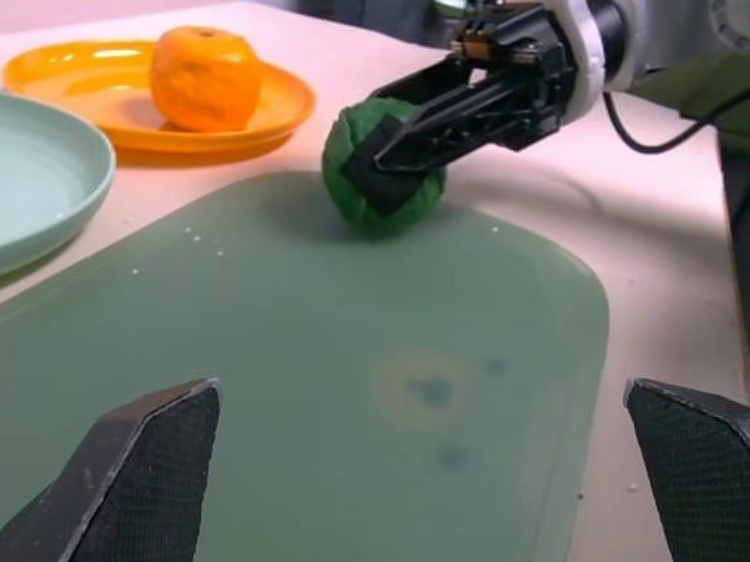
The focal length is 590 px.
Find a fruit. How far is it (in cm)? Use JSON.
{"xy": [204, 68], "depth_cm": 33.6}
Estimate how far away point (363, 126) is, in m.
0.266
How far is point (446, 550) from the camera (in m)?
0.160
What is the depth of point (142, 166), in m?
0.324
